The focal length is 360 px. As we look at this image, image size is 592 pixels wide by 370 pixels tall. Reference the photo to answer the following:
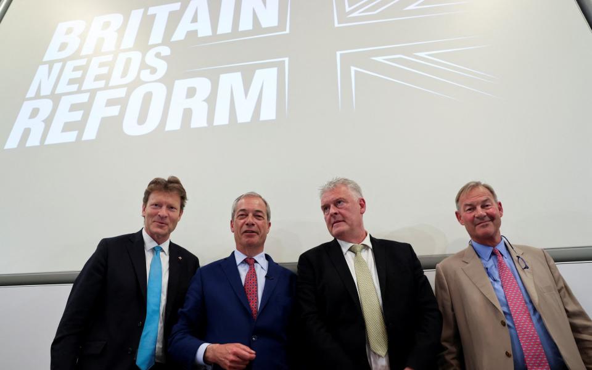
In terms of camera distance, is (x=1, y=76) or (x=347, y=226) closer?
(x=347, y=226)

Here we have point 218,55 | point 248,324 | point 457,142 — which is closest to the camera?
point 248,324

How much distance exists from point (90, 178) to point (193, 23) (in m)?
1.63

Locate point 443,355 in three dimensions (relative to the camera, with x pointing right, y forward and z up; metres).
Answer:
(0.70, 1.69, -0.81)

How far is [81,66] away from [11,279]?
1901 mm

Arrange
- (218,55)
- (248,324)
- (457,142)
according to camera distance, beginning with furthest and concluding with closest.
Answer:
(218,55) → (457,142) → (248,324)

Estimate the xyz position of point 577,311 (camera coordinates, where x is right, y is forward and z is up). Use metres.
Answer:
(1.35, 1.70, -0.61)

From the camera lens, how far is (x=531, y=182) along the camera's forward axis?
86.9 inches

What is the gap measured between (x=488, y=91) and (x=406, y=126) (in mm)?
628

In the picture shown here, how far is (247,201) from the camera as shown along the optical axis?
1.96m

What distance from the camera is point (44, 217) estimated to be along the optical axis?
8.72ft

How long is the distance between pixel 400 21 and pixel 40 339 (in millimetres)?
3460

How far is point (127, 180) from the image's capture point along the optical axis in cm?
266

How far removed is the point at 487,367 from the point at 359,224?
842 mm

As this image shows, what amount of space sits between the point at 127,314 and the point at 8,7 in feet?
13.1

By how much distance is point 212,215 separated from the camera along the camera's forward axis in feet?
8.09

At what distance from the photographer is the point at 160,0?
135 inches

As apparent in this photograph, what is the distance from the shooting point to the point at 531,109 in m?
2.37

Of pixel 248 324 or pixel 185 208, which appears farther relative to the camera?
pixel 185 208

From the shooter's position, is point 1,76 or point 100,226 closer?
point 100,226

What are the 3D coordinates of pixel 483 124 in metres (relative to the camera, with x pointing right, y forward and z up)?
(1.27, 2.39, 0.41)

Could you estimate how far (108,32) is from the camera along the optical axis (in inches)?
133

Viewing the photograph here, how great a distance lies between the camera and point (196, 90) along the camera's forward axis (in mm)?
2881
